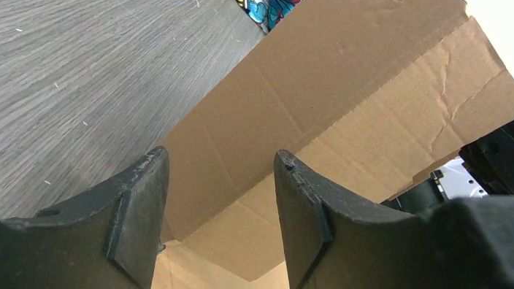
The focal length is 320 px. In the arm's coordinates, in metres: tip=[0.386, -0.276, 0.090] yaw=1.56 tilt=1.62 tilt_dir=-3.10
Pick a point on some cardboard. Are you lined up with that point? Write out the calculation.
Cardboard: pixel (374, 84)
Where the gripper would land if it went straight down: (123, 203)
Gap right in the picture ~ 0.011 m
Gap up in the picture ~ 0.005 m
Picture right, in the arm's axes = (cos(yaw), sin(yaw)) = (cos(1.56), sin(1.56)) = (0.011, 1.000)
Picture up, in the arm's axes = (-sin(yaw), cos(yaw)) = (-1.000, 0.011)
Move = gap right * picture right + gap up * picture up = 0.011 * (0.011, 1.000) + 0.005 * (-1.000, 0.011) = (-0.005, 0.011) m
Goal = tip + move = (0.386, -0.276) + (-0.005, 0.011) = (0.381, -0.265) m
Distance to move = sqrt((-0.005)**2 + 0.011**2) = 0.012 m
Lined up (within 0.02 m)? 0.012 < 0.02, so yes
